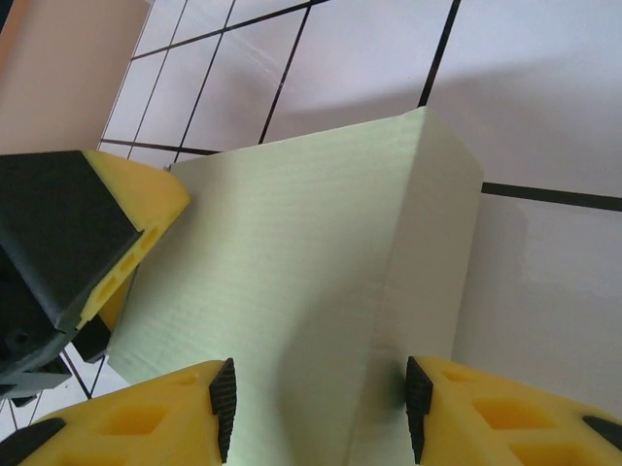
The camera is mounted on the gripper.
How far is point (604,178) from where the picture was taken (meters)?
0.109 m or so.
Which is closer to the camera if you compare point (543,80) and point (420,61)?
Point (543,80) is in front.
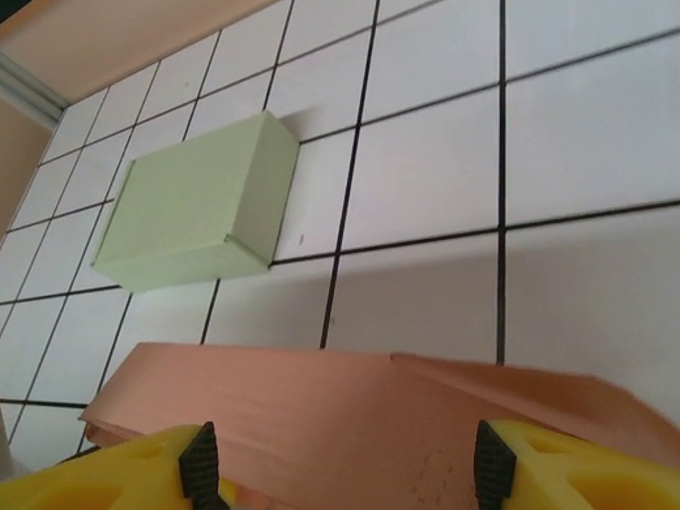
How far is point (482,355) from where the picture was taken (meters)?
0.239 m or so.
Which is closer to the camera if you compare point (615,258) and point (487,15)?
Point (615,258) is in front.
